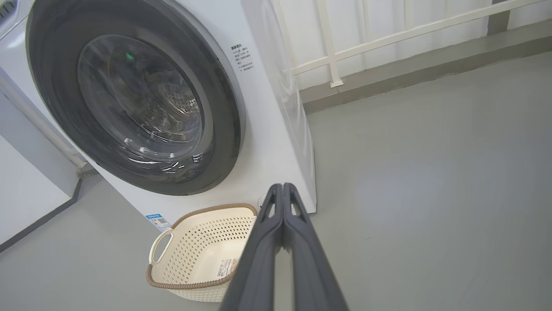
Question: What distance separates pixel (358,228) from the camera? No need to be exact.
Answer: 0.53 m

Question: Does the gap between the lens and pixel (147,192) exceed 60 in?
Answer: no

